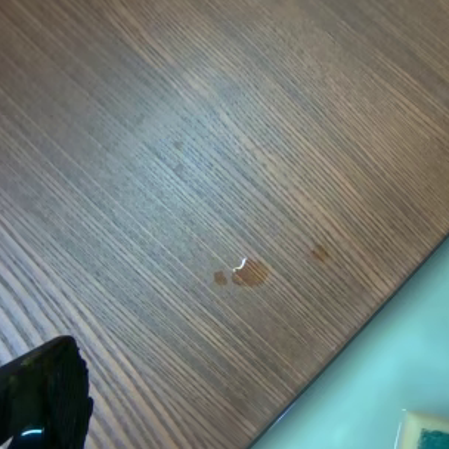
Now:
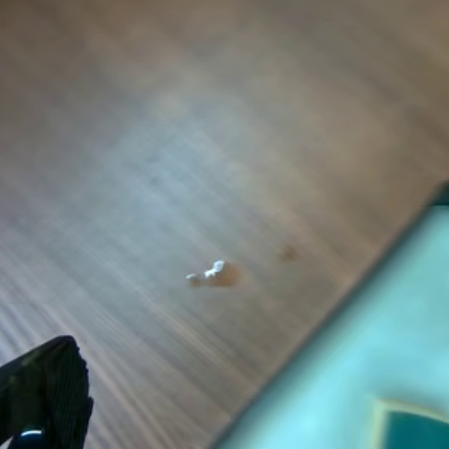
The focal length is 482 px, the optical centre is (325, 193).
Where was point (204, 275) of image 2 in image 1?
[229, 272]
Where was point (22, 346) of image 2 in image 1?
[34, 341]
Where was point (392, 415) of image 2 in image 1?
[423, 432]
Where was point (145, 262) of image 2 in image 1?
[166, 256]
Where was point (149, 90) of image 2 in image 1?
[174, 69]
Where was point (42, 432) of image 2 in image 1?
on the gripper
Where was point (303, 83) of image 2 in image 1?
[340, 66]
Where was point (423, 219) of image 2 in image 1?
out of view
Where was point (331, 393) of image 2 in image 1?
[360, 404]
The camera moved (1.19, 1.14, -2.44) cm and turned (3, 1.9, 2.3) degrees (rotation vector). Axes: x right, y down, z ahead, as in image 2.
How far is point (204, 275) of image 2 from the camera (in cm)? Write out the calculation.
Match in image 1: (229, 272)
Lens distortion: small
Without the rotation = (229, 272) rotated by (-3, -1.9, -2.3) degrees = (215, 303)
Shift in y = 303 − 275 = 28 px
Pixels from centre = 303 − 193 = 110 px
Depth = (focal length × move down − pixels from centre × move ahead) ÷ shift = (482 × 1.14 − 110 × (-2.44)) ÷ 28 = (549.48 − (-268.4)) ÷ 28 = 817.88 ÷ 28 = 29.2 cm
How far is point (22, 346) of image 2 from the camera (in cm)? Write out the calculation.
Match in image 1: (34, 341)
Lens distortion: small
Without the rotation = (34, 341) rotated by (-3, -1.9, -2.3) degrees = (13, 385)
Shift in y = 385 − 346 = 39 px
Pixels from centre = 385 − 193 = 192 px
Depth = (focal length × move down − pixels from centre × move ahead) ÷ shift = (482 × 1.14 − 192 × (-2.44)) ÷ 39 = (549.48 − (-468.48)) ÷ 39 = 1017.96 ÷ 39 = 26.1 cm
